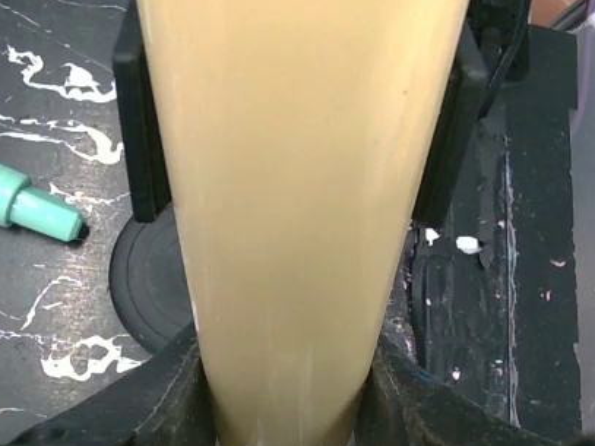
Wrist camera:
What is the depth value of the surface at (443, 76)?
That's 0.067 m.

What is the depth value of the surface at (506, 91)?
That's 0.436 m.

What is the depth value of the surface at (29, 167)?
That's 0.343 m.

